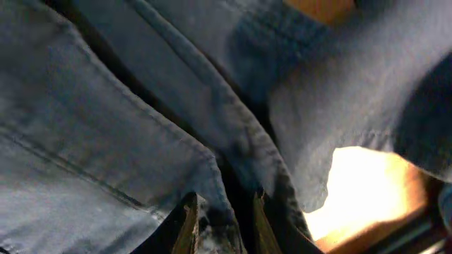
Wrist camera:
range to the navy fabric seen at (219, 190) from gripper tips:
0.8 inches.
